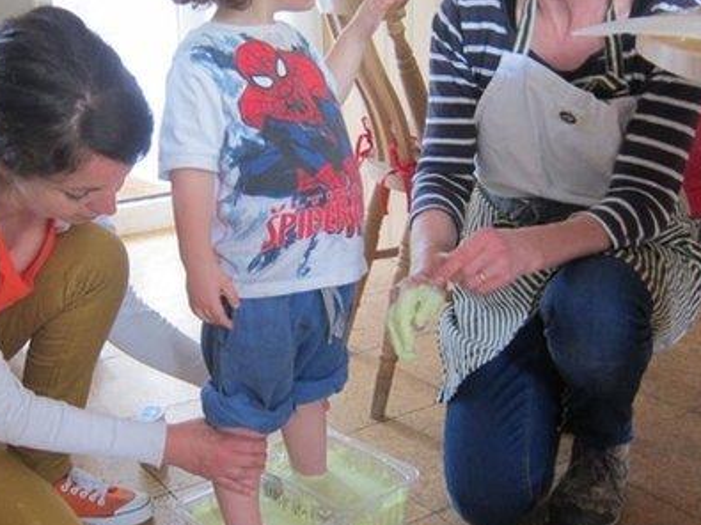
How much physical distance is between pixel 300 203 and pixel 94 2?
7.55 ft

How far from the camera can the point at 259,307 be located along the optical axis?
3.87 ft

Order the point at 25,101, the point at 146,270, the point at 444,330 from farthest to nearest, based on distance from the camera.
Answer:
the point at 146,270
the point at 444,330
the point at 25,101

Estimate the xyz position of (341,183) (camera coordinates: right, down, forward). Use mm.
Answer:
(-11, -94, 1230)

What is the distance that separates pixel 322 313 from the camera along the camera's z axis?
1232mm

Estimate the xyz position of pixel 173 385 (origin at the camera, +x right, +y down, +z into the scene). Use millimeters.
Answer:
(-341, 237, 1982)

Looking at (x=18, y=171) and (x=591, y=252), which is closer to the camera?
(x=18, y=171)

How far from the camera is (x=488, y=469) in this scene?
1.37 m

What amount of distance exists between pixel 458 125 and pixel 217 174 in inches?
16.7

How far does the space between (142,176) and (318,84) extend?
2.36 meters

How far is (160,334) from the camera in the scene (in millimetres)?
1544

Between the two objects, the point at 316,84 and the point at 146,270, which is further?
the point at 146,270

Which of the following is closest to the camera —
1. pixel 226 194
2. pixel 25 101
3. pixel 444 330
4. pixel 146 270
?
pixel 25 101

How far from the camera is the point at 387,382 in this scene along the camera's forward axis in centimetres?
178

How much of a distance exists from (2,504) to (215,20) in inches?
25.2

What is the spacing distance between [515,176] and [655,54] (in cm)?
54

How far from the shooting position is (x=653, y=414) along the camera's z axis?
181 centimetres

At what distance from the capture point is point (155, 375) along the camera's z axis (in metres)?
2.03

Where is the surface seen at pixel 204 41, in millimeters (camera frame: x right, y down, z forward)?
(-165, -252, 1168)

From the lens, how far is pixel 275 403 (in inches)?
47.6

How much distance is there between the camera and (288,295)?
1.19 meters

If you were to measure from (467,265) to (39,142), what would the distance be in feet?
1.64
